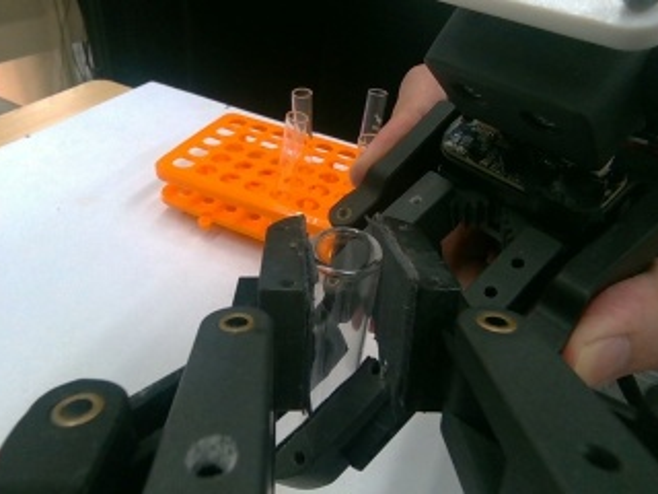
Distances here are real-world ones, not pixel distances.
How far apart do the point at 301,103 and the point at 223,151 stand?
0.09 meters

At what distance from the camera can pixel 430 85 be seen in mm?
159

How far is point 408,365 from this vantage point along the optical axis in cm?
8.3

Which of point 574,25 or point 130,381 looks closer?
point 574,25

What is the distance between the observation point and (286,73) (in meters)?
1.15

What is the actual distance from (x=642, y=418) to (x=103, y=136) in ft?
1.67

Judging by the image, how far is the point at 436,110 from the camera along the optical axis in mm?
147

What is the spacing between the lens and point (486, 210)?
13.8 centimetres

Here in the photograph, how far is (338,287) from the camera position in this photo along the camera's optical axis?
88 millimetres

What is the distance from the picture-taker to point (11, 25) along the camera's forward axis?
1.37 meters

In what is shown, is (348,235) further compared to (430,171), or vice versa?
(430,171)

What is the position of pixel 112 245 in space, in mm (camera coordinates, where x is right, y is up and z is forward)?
(-171, 1, 337)

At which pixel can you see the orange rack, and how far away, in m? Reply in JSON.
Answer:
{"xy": [256, 173], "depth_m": 0.356}

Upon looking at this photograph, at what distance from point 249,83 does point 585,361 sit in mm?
1258

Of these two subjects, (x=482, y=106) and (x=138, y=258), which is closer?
(x=482, y=106)

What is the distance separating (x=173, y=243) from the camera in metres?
0.35

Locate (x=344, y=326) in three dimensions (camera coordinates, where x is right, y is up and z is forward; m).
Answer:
(0.003, -0.017, 0.094)

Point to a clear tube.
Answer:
[342,299]

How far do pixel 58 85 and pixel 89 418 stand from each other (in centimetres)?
195.0
